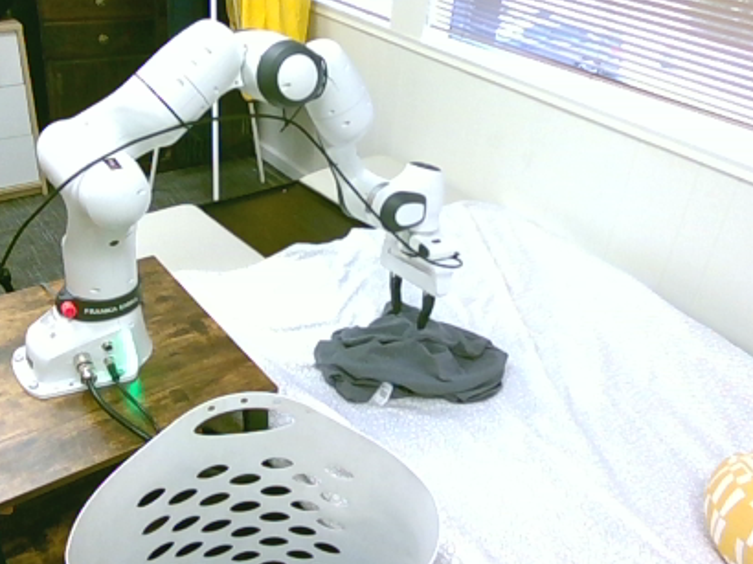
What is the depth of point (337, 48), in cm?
117.4
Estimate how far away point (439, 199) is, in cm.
144.2
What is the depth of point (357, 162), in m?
1.428
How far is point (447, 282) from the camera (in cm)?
145.6
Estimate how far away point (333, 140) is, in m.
1.262
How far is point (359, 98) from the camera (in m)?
1.214
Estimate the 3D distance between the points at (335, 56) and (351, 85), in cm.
5.6
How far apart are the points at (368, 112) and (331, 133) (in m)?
0.071
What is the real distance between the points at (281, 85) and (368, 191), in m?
0.382
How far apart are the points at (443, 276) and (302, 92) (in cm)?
52.3
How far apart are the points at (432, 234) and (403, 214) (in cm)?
11.3
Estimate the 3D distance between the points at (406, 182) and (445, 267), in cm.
18.9
